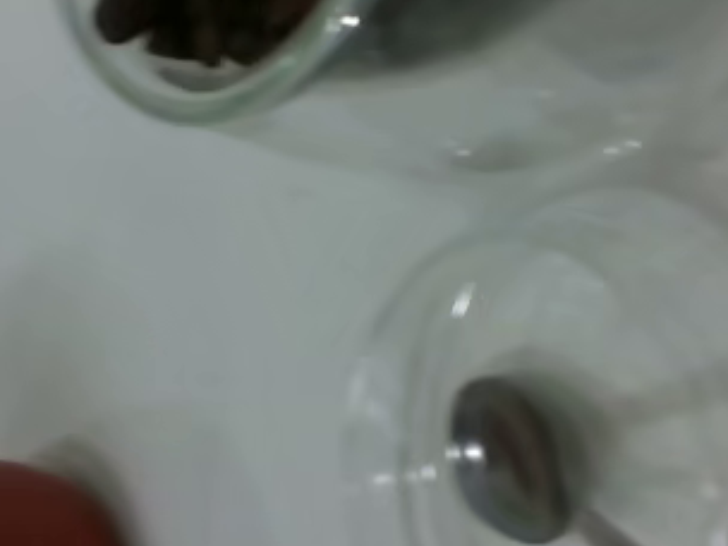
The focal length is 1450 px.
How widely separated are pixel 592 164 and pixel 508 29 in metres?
0.03

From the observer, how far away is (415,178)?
0.24 meters

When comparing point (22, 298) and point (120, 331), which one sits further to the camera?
point (22, 298)

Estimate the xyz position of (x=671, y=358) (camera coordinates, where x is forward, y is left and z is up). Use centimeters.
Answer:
(19.7, -4.1, -1.1)

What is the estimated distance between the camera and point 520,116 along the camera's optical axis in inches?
8.73

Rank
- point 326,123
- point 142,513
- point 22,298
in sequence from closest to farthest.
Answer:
point 326,123
point 142,513
point 22,298

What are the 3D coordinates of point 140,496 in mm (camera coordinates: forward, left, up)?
(323, 50, -50)

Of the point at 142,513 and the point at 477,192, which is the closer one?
the point at 477,192

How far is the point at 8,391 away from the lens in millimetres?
380

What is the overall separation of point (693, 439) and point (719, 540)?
0.01 metres

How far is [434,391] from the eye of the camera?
0.24 m

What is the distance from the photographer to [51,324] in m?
0.36

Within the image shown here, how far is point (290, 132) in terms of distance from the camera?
10.68 inches

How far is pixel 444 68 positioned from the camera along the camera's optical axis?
0.768ft

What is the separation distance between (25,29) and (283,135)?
4.69 inches

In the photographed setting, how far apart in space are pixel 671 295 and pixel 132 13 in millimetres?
81

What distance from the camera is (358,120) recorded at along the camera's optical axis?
255 millimetres

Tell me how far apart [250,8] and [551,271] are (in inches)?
2.81

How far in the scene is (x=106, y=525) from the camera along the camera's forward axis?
33.2cm

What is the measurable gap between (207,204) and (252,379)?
0.126 ft

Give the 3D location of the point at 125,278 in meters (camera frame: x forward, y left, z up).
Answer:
(0.325, 0.054, -0.001)

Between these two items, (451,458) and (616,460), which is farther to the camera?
(451,458)

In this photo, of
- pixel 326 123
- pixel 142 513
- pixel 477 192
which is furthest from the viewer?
pixel 142 513
